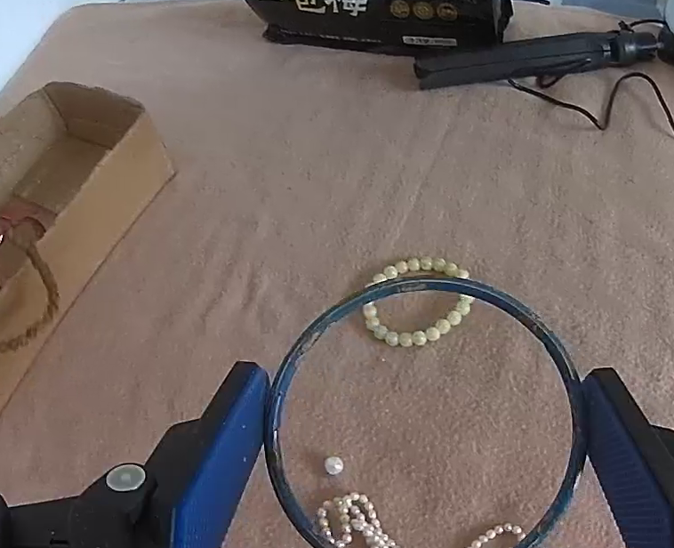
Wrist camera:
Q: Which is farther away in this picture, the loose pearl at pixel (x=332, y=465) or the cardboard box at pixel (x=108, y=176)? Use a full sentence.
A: Between the loose pearl at pixel (x=332, y=465) and the cardboard box at pixel (x=108, y=176), the one lying at greater depth is the cardboard box.
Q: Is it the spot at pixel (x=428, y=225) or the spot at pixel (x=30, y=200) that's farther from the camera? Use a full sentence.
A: Of the spot at pixel (x=428, y=225) and the spot at pixel (x=30, y=200), the one farther from the camera is the spot at pixel (x=30, y=200).
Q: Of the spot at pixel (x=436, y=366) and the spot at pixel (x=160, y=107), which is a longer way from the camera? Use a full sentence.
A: In terms of distance to the camera, between the spot at pixel (x=436, y=366) and the spot at pixel (x=160, y=107) the larger belongs to the spot at pixel (x=160, y=107).
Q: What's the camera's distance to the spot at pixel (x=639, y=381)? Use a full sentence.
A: Seen from the camera, the spot at pixel (x=639, y=381) lies at a depth of 25.0 centimeters.
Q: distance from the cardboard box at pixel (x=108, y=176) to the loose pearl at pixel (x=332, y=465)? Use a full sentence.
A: The real-world distance between the cardboard box at pixel (x=108, y=176) and the loose pearl at pixel (x=332, y=465) is approximately 23.7 centimeters.
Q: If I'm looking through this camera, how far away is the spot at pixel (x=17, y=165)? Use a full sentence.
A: The z-distance from the camera to the spot at pixel (x=17, y=165) is 43.8 centimeters.
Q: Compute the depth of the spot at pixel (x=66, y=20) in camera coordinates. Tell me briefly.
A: The depth of the spot at pixel (x=66, y=20) is 61.1 centimeters.
